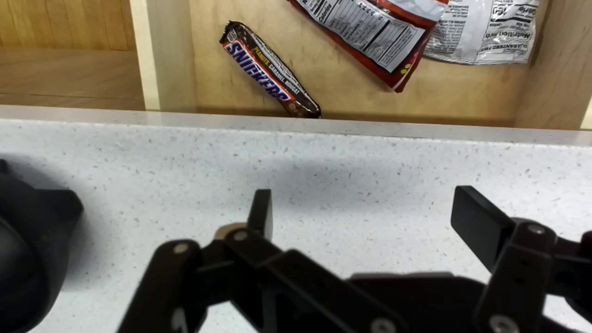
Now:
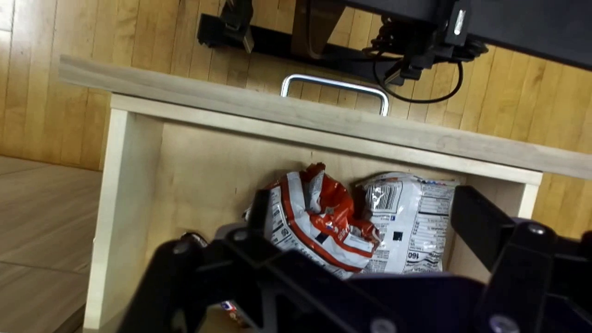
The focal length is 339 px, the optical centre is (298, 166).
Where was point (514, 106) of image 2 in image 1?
out of view
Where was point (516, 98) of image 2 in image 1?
out of view
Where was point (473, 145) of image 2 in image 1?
out of view
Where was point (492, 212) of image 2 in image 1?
on the gripper
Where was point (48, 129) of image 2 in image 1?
[90, 17]
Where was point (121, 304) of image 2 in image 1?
[181, 99]
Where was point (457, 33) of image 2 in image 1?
out of view
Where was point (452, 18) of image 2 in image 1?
out of view
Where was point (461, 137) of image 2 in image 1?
out of view
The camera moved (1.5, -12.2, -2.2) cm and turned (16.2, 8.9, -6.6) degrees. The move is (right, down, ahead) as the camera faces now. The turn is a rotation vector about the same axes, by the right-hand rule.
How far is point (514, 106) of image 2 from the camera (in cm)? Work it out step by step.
Same point in image 1: out of view, so can't triangulate
Depth: about 108.1 cm
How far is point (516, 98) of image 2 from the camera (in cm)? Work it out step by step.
Same point in image 1: out of view, so can't triangulate
Depth: about 107.7 cm
